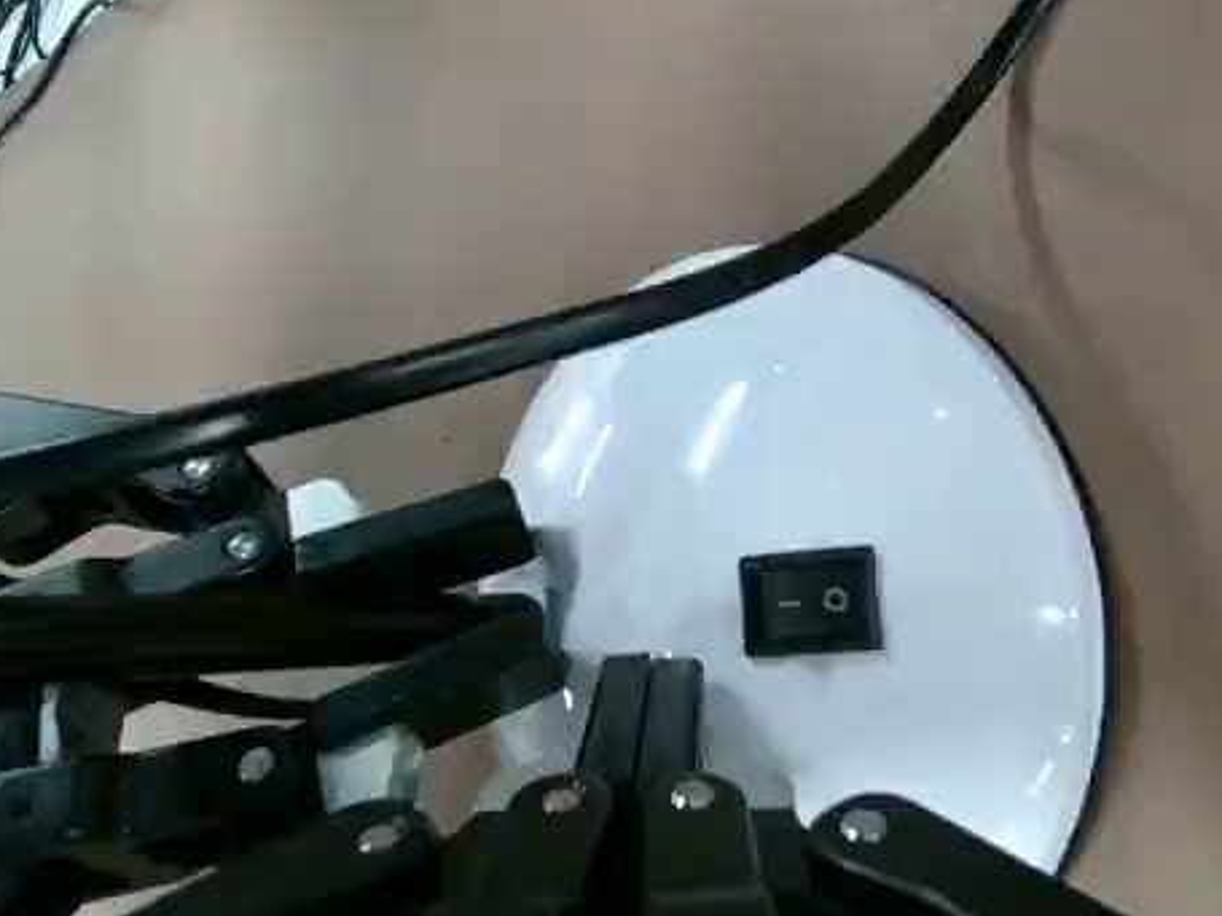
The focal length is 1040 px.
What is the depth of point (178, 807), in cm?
14.2
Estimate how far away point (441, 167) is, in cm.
29.0
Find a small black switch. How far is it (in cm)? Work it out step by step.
Location: (815, 600)
Edges: (807, 552), (814, 654)
Size in the image = sqrt((814 - 807)**2 + (654 - 552)**2) = 102 px
Physical size ~ 1.6 cm
Depth = focal length * physical size / size in the image = 1040 * 1.6 / 102 = 16.3 cm
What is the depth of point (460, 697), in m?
0.17
